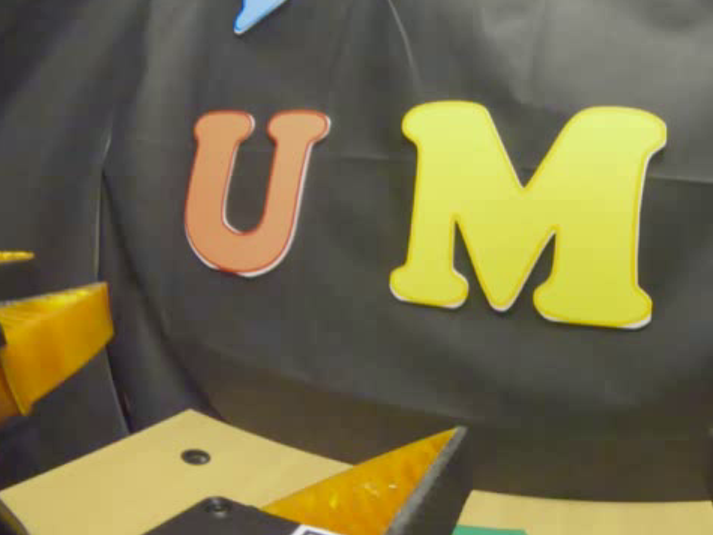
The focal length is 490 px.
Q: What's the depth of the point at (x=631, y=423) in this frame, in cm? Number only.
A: 50.9
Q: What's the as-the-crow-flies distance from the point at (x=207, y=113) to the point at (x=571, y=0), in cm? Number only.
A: 65.1
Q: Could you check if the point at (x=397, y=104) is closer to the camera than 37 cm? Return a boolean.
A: false
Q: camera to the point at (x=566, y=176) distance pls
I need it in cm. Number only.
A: 52.6
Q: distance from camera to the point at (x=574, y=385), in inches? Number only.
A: 21.1
